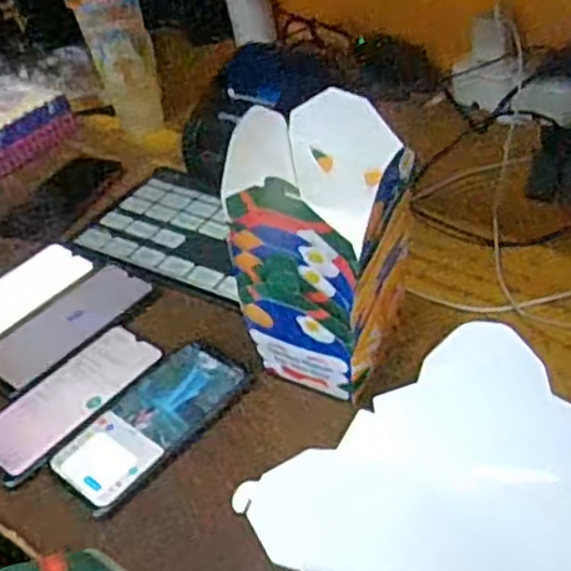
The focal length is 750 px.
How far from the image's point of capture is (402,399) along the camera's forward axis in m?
0.574

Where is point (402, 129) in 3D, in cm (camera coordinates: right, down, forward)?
(16.0, -21.4, 102.0)

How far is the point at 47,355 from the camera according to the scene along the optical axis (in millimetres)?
702

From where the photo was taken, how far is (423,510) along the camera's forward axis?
1.766 ft

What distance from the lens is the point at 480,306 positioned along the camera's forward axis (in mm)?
666

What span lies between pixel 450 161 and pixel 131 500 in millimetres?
499

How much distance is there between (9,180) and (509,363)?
0.657m

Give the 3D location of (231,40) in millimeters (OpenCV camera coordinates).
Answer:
(-79, -363, 1133)

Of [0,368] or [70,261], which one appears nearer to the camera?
[0,368]

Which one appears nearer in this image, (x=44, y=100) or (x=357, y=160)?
(x=357, y=160)

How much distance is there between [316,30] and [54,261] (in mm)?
507

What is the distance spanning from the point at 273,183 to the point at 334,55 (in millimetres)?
651

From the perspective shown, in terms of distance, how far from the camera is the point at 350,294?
1.701ft

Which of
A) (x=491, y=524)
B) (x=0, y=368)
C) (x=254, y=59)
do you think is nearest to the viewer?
(x=491, y=524)

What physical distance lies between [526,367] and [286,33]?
709 millimetres

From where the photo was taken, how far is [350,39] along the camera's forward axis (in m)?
1.039

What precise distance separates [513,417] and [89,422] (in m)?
0.340

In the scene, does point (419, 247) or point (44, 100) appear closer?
point (419, 247)

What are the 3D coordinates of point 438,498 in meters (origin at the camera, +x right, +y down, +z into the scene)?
(0.112, 0.156, 0.541)

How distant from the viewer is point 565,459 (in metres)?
0.520

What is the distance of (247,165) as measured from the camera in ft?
1.722

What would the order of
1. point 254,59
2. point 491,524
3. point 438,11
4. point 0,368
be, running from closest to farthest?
point 491,524, point 0,368, point 438,11, point 254,59

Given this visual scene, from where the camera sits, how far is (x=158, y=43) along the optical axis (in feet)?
3.815
